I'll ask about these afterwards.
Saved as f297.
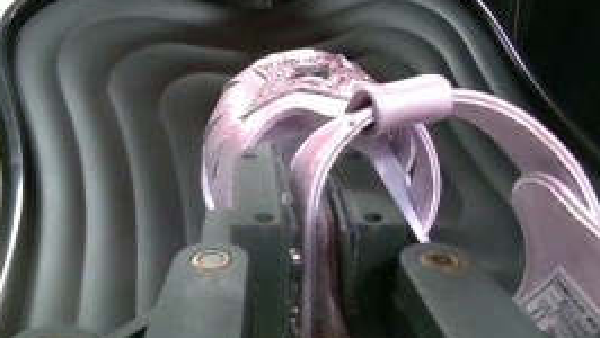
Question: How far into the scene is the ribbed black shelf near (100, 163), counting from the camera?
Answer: 19.8 cm

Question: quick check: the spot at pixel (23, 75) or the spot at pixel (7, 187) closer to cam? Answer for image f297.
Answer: the spot at pixel (7, 187)

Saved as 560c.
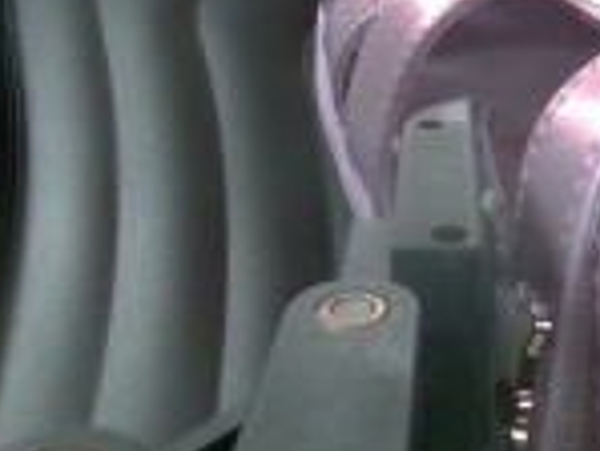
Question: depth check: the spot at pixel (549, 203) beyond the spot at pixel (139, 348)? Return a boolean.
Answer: false

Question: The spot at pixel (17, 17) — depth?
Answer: 19.5 cm

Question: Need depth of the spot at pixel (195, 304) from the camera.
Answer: 15.5 cm

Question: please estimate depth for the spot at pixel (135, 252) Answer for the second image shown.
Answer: 16.2 cm

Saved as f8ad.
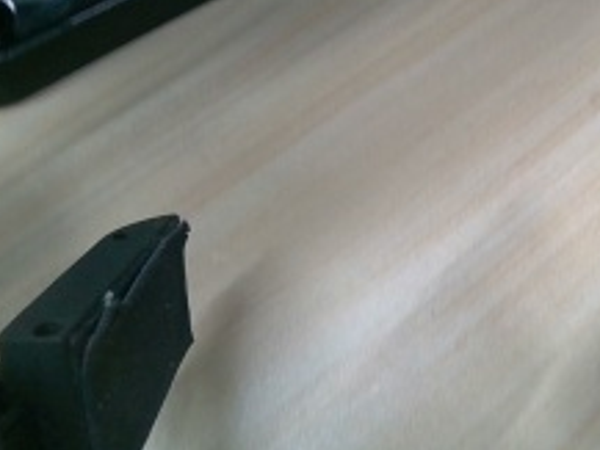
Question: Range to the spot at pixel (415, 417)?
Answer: 11.0 cm

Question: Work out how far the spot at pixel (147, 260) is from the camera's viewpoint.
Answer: 8.0 cm

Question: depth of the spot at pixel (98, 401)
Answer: 6.5 cm

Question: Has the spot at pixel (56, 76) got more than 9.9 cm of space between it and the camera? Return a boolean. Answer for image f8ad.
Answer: true

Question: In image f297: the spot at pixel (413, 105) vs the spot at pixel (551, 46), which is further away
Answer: the spot at pixel (551, 46)

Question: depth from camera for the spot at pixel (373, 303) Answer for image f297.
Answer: 8.4 cm

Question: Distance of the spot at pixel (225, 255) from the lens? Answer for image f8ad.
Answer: 12.5 cm

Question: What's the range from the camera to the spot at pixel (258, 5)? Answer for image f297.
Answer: 27.7 cm

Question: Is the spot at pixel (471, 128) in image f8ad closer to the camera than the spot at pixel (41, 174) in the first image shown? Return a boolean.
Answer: true

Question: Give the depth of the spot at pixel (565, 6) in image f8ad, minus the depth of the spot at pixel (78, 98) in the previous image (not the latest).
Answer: -2.5 cm

